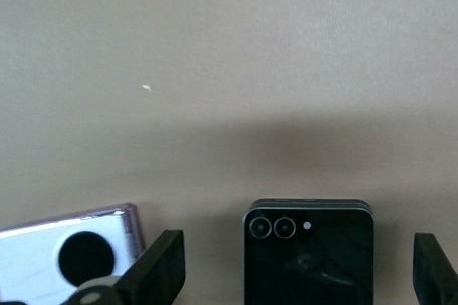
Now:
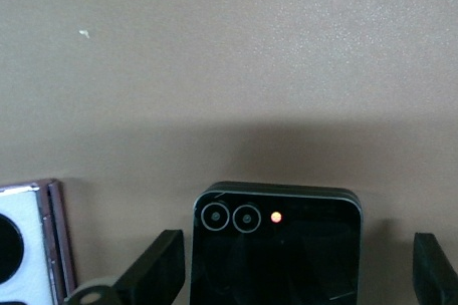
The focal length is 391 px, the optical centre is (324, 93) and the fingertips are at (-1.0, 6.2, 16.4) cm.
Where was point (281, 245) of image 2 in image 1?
[312, 246]
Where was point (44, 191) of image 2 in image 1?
[125, 214]
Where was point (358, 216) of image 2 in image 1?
[370, 220]
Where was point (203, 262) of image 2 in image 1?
[253, 263]
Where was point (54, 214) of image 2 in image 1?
[133, 231]
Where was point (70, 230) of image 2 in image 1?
[145, 242]
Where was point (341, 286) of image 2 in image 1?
[360, 276]
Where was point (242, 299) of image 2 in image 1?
[284, 291]
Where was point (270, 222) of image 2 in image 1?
[303, 229]
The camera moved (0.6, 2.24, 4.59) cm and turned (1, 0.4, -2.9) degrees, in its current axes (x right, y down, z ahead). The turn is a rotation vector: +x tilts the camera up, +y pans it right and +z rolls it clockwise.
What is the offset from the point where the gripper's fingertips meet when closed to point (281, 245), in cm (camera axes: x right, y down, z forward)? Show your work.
In image 1: (312, 246)
Lens distortion: small
Corrected for the turn = (312, 246) rotated by (-1, -0.4, 2.9) degrees = (301, 253)
Disparity in x = 301 - 281 = 20 px
Pixels from centre = 301 - 324 = -23 px
Depth = (focal length * move right - pixels from centre * move ahead) / disparity = (391 * 0.6 - (-23) * 4.59) / 20 = (234.6 - (-105.57)) / 20 = 340.17 / 20 = 17.0 cm
Right of the camera = (x - centre x) * depth / focal length = (281 - 324) * 17.0 / 391 = -1.9 cm
Down from the camera = (y - centre y) * depth / focal length = (245 - 93) * 17.0 / 391 = 6.6 cm
From the fingertips = (right, down, depth) - fingertips = (-1.9, 6.6, 17.0) - (-1.0, 6.2, 16.4) = (-0.9, 0.4, 0.6) cm
Between the fingers? maybe
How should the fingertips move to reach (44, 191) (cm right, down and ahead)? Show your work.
In image 1: (125, 214)
Lens distortion: small
Corrected for the turn = (125, 214) rotated by (-1, -0.4, 2.9) degrees = (114, 212)
Disparity in x = 114 - 44 = 70 px
Pixels from centre = 114 - 324 = -210 px
Depth = (focal length * move right - pixels from centre * move ahead) / disparity = (391 * 0.6 - (-210) * 4.59) / 70 = (234.6 - (-963.9)) / 70 = 1198.5 / 70 = 17.1 cm
Right of the camera: about -12.4 cm
Down from the camera: about 4.3 cm
From the fingertips = (right, down, depth) - fingertips = (-12.4, 4.3, 17.1) - (-1.0, 6.2, 16.4) = (-11.4, -1.9, 0.7) cm
Between the fingers? no
